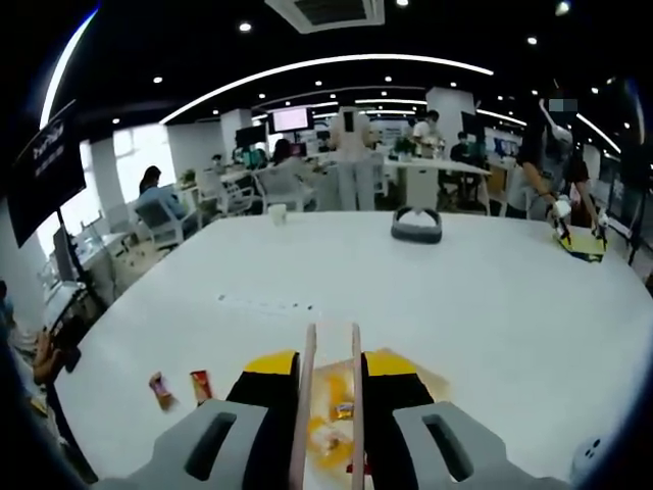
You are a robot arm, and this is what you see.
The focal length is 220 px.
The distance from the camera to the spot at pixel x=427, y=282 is 21.3 centimetres.
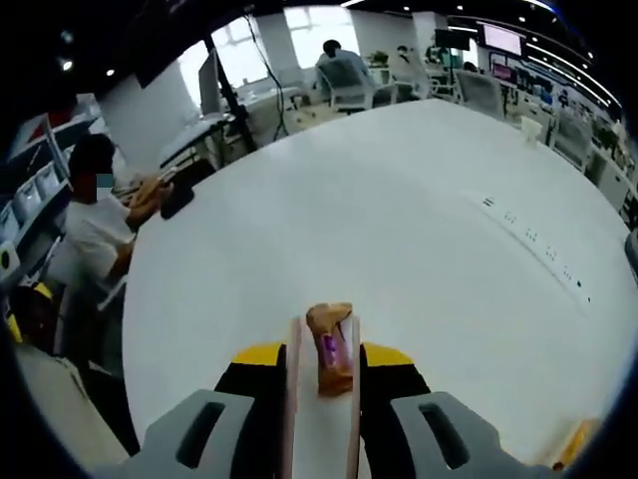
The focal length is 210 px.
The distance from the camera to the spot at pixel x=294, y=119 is 306.4 centimetres.
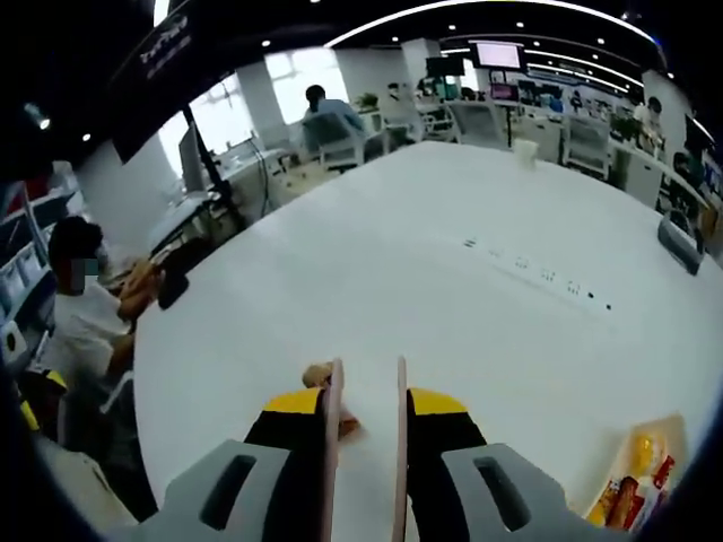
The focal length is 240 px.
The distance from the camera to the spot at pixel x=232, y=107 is 293.5 centimetres.
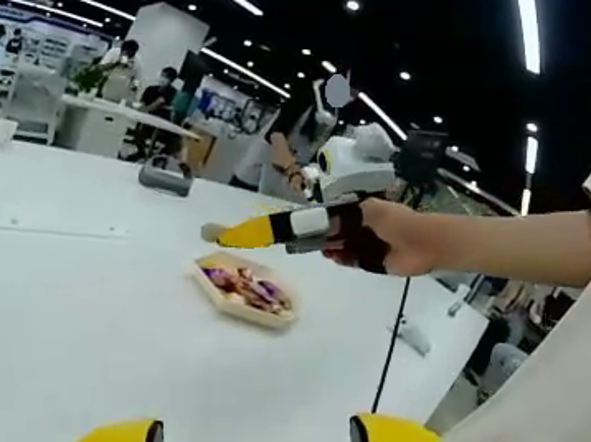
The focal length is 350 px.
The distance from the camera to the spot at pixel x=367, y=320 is 79.3 centimetres.
